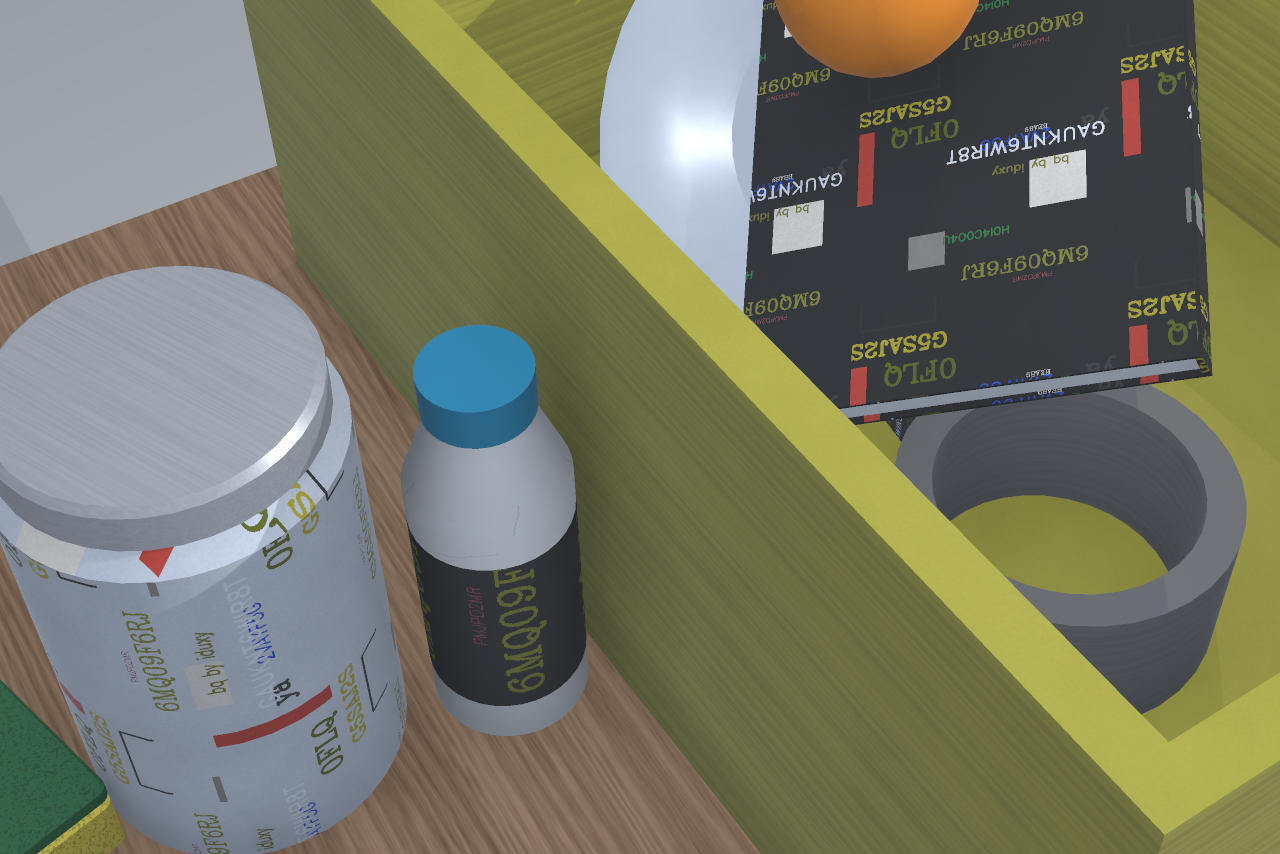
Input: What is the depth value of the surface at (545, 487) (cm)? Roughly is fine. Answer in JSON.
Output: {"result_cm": 50}
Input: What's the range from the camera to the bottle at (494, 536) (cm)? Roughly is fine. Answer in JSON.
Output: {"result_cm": 50}
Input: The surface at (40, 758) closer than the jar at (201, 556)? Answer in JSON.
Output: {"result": false}
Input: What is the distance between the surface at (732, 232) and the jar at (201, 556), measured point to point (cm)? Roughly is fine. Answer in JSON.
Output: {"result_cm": 25}
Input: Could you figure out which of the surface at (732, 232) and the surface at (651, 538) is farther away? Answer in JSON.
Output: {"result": "surface at (732, 232)"}
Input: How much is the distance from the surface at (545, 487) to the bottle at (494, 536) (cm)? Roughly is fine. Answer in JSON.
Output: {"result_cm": 2}
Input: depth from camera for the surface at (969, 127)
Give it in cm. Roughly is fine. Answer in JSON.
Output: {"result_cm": 55}
